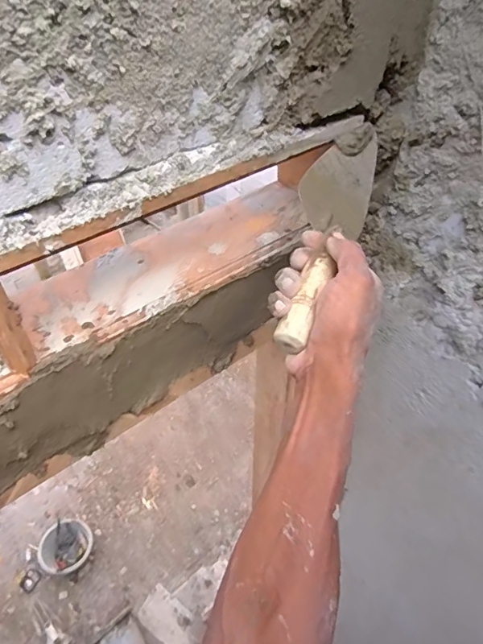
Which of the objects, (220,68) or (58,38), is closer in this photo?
(58,38)

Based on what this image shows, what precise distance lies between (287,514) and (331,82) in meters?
0.43

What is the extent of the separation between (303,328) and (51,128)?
0.25 metres

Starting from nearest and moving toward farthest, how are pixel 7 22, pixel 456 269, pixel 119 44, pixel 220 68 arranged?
pixel 7 22 → pixel 119 44 → pixel 220 68 → pixel 456 269

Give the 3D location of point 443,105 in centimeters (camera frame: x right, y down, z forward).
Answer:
(23.3, -25.1, 53.7)

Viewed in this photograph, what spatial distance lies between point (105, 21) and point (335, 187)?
268mm

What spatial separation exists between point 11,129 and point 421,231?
51.9cm

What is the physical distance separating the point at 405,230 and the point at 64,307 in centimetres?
47.1

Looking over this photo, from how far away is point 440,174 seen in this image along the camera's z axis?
0.58 meters

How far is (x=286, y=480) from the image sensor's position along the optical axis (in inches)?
13.86

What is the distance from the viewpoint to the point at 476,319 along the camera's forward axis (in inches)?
24.50

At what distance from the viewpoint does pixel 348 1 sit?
44.8cm

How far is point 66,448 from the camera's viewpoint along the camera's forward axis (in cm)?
54.3

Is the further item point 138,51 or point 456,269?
point 456,269

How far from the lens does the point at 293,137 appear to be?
0.51 meters

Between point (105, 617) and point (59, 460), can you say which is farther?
point (105, 617)

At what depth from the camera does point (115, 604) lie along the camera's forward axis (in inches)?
97.73

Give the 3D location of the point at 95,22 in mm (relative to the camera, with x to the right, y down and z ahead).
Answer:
(-103, -212, 329)

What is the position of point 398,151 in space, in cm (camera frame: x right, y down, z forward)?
(20.5, -22.2, 60.6)

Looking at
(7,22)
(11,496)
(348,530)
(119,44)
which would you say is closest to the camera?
(7,22)

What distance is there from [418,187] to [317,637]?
527 millimetres

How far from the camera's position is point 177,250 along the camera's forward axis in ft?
1.91

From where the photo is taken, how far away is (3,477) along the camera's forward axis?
0.50 m
